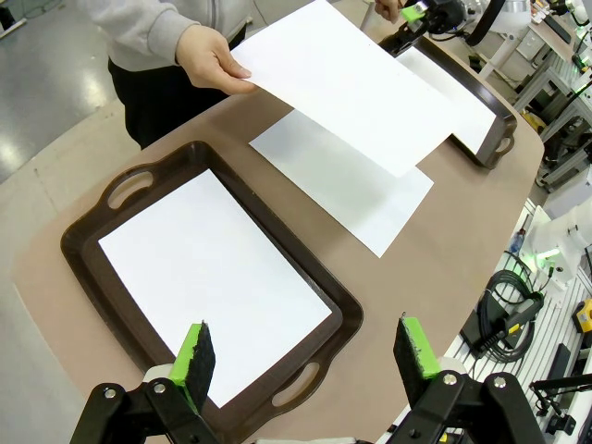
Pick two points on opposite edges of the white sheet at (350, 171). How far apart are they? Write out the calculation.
Physical size ≈ 29.2 cm
Edges: (287, 115), (406, 220)
Size in the image = √((406 - 287)² + (220 - 115)²) = 159 px
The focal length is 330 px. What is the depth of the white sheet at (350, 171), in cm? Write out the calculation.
Depth = focal length · physical size / size in the image = 330 · 29.2 / 159 = 60.6 cm
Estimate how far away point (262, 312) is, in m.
0.456
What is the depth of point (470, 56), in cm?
229.2
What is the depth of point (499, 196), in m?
0.647
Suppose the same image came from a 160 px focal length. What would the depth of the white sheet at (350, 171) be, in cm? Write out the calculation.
Depth = focal length · physical size / size in the image = 160 · 29.2 / 159 = 29.4 cm
